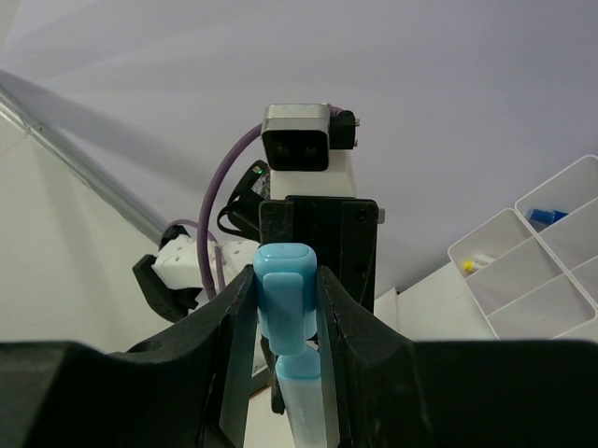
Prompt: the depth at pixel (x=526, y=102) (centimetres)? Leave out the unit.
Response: 57.3

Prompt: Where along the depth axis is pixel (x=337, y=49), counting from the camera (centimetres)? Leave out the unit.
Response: 59.7

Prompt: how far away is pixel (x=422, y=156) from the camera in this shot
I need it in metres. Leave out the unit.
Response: 0.647

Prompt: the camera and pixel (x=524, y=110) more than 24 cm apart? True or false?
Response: true

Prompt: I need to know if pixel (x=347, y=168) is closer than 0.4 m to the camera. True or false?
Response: true

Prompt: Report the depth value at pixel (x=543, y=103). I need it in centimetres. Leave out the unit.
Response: 56.9

